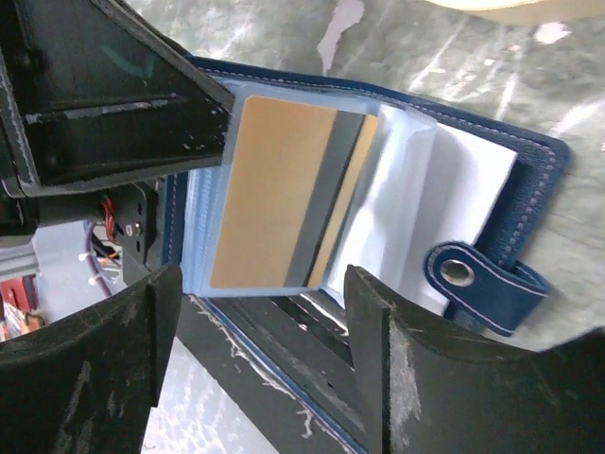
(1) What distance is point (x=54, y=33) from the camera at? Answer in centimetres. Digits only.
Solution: 11.6
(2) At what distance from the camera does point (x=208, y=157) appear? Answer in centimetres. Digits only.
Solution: 14.6
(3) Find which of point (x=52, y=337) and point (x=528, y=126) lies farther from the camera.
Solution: point (x=528, y=126)
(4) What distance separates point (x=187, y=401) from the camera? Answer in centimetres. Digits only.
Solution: 34.2
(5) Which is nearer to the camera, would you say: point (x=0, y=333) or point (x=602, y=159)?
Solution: point (x=602, y=159)
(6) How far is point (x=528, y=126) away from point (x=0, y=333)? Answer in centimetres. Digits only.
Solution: 121.6
